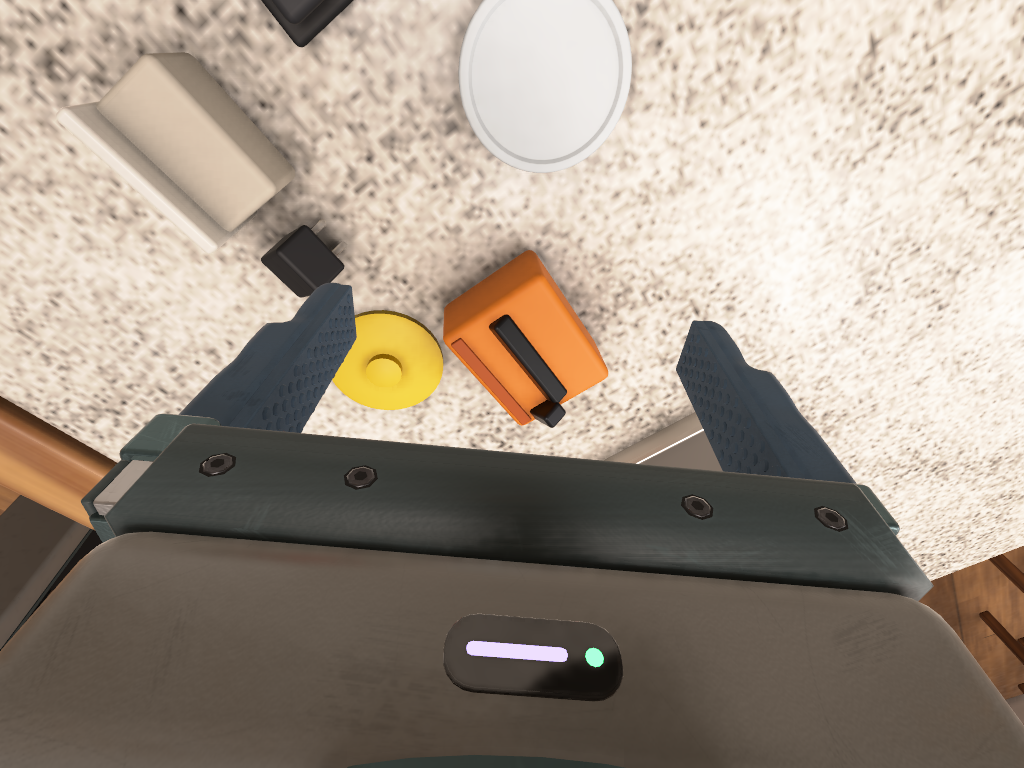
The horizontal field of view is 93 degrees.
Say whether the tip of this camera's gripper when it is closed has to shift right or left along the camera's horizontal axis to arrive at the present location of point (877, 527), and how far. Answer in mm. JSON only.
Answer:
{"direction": "right", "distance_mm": 52}

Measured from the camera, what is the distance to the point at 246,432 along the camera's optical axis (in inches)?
3.01

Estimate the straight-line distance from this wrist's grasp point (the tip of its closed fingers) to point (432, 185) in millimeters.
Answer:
208

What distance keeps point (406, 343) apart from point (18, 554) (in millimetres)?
759

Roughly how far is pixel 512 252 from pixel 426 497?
0.311 m

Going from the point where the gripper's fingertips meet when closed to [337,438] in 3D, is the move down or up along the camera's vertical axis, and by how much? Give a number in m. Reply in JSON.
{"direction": "down", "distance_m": 0.027}

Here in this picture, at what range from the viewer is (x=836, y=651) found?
5.5 cm

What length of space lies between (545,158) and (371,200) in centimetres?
12.5

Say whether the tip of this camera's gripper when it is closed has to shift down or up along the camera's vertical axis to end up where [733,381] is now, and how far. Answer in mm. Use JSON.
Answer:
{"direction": "down", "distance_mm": 18}

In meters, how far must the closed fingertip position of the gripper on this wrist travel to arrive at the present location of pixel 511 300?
0.163

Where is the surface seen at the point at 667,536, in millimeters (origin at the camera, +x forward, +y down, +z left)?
(68, 21, -22)

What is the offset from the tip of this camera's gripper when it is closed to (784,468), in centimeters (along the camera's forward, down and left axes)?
(-6.0, 3.7, -5.5)

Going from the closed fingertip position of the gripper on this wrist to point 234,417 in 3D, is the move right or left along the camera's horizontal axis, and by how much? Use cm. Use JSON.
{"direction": "left", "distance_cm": 6.0}

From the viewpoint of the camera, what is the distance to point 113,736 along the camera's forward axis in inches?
1.68

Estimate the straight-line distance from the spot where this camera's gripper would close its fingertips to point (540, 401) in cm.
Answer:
21.3

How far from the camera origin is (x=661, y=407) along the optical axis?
461mm

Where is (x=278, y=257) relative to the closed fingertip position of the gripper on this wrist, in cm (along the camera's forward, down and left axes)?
(13.6, -6.0, 14.8)

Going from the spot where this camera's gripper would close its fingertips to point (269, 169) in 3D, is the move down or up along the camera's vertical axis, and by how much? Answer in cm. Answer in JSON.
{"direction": "up", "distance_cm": 10.5}

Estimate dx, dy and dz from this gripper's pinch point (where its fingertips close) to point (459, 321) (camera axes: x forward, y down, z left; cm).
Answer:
(17.3, -2.5, 4.0)

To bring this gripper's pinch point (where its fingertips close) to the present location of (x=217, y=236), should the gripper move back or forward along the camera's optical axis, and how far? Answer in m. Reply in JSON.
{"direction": "forward", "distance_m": 0.110}
